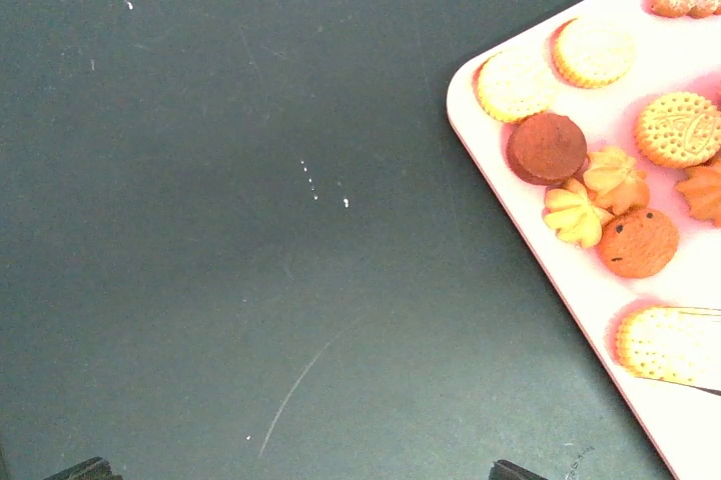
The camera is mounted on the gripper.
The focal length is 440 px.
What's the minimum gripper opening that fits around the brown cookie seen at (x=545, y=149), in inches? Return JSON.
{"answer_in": 1.8}
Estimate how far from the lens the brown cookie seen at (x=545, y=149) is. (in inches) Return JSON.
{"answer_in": 10.3}
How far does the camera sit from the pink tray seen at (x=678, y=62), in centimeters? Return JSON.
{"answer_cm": 28.0}
